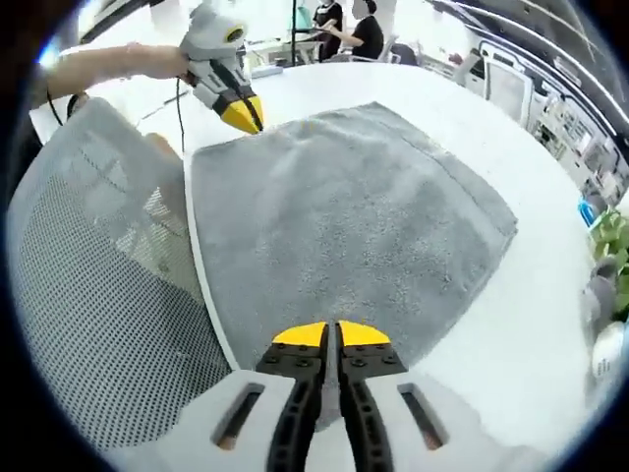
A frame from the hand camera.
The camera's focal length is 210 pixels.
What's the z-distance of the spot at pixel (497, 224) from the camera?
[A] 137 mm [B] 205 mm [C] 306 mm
B
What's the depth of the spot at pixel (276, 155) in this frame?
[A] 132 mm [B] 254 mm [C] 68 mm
B
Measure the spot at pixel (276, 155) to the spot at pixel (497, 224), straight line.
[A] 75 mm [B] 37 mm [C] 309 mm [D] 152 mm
C
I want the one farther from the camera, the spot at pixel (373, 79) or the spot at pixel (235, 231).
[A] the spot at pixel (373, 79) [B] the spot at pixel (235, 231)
A
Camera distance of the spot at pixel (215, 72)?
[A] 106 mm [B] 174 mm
B
